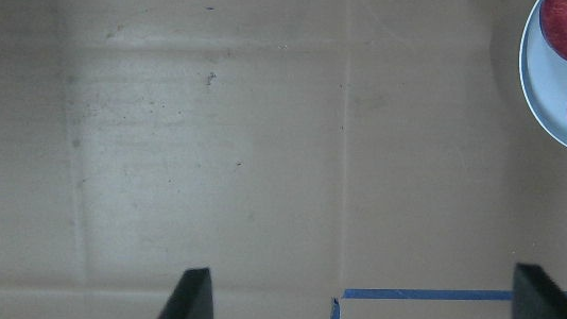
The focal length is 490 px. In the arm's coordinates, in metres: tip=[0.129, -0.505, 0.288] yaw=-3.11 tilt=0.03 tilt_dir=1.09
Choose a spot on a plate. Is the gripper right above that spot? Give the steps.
Plate: pixel (548, 76)
Going straight down, the gripper lands at: (342, 126)
Offset right in the image: about 0.178 m
Offset up in the image: about 0.042 m
Image right, in the arm's axes = (cos(yaw), sin(yaw)) = (cos(-3.11), sin(-3.11)) = (-1.000, -0.032)
Image up, in the arm's axes = (-sin(yaw), cos(yaw)) = (0.032, -1.000)
Move = offset right * image right + offset up * image up = 0.178 * (-1.000, -0.032) + 0.042 * (0.032, -1.000) = (-0.177, -0.048) m
New position = tip + move = (0.129, -0.505) + (-0.177, -0.048) = (-0.048, -0.553) m
Length of the move = sqrt((-0.177)^2 + (-0.048)^2) = 0.183 m
Lined up (within 0.02 m)? 0.183 >= 0.02, so no
